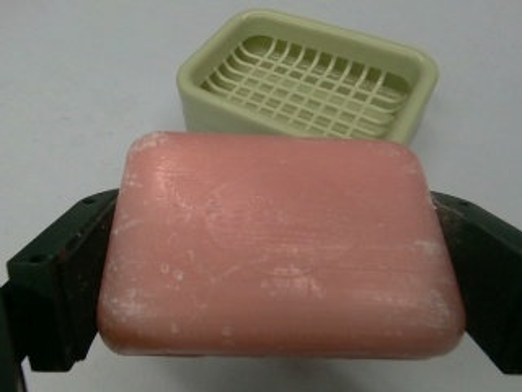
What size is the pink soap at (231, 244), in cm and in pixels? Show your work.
Real span ≈ 7.1 cm
Edge pixels: (110, 243), (445, 246)
Span in pixels = sqrt((445 - 110)^2 + (246 - 243)^2) = 335 px
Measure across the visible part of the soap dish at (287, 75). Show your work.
Real span ≈ 12.8 cm
Edge pixels: (182, 67), (434, 82)
Span in pixels = sqrt((434 - 182)^2 + (82 - 67)^2) = 252 px
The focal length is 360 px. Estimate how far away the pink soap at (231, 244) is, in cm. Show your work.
Distance = focal length * real span / span in pixels = 360 * 7.1 / 335 = 7.6 cm
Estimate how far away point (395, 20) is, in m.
0.252
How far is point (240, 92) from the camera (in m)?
0.205
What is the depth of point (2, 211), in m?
0.192
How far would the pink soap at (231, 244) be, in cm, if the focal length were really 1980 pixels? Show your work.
Distance = focal length * real span / span in pixels = 1980 * 7.1 / 335 = 42.0 cm
